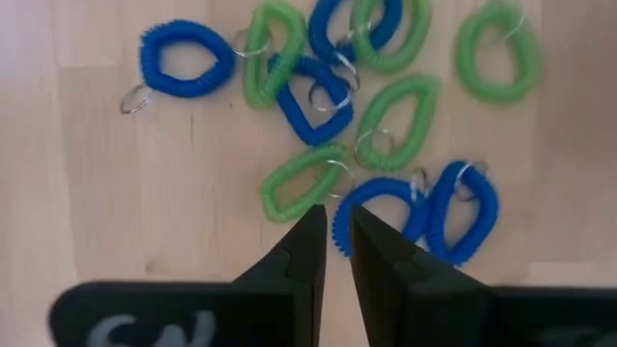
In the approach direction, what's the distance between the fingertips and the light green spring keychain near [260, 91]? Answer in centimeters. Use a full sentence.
Counting only the direction the gripper points, the light green spring keychain near [260, 91] is ahead of the jaw tips by 8.4 cm.

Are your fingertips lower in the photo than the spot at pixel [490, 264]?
No.

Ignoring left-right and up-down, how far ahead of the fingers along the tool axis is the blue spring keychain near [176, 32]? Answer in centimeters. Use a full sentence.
The gripper's remaining advance to be level with the blue spring keychain near [176, 32] is 9.9 cm.

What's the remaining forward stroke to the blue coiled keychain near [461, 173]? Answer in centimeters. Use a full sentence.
The remaining forward travel before the fingers are even with the blue coiled keychain near [461, 173] is 7.1 cm.

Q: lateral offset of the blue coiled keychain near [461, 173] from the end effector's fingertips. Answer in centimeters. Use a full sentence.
Measured left/right from the fingertips, the blue coiled keychain near [461, 173] sits 7.6 cm right.

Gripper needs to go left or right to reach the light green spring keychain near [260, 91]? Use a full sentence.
In the photo, the light green spring keychain near [260, 91] is found to the left of the gripper.

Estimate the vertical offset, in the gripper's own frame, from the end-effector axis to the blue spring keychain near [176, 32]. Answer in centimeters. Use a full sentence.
In the gripper's own frame, the vertical correction needed to align with the blue spring keychain near [176, 32] is 6.9 cm up.

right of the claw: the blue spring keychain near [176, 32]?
no

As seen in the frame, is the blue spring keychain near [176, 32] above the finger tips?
Yes.

